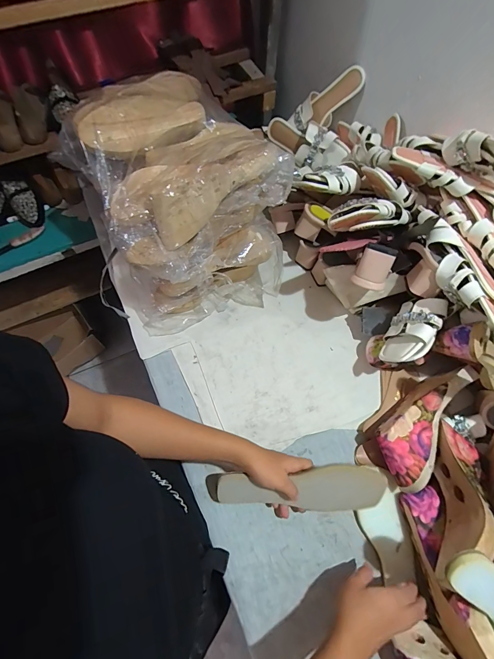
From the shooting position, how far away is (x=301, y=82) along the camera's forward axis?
1153 mm

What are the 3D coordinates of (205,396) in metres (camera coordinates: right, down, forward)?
(-0.076, 0.123, 0.589)

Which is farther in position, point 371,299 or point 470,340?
point 371,299

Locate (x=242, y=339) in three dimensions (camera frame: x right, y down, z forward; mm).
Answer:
(-9, 20, 634)

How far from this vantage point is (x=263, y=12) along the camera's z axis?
0.899 m

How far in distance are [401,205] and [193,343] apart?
472 mm

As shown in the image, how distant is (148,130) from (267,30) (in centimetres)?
73.6

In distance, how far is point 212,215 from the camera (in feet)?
1.633

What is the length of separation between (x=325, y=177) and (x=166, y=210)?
0.317m

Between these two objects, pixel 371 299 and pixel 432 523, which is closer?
pixel 432 523

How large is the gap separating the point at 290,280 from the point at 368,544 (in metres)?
0.505

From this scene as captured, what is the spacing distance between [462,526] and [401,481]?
88 millimetres

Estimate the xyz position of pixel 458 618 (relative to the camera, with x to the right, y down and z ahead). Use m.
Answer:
(0.255, 0.349, 0.386)

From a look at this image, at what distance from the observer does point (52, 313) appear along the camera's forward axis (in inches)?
55.83

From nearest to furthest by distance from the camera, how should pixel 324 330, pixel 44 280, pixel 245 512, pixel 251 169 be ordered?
pixel 251 169 < pixel 245 512 < pixel 324 330 < pixel 44 280

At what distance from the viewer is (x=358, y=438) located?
1.842ft

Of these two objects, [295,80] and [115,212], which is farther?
[295,80]

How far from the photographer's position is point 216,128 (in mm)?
574

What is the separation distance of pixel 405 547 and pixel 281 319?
428 mm

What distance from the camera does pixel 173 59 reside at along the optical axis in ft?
3.119

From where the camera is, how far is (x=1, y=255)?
2.975ft

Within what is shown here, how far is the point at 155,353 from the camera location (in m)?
0.618

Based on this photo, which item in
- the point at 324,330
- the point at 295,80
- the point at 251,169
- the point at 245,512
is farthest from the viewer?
the point at 295,80
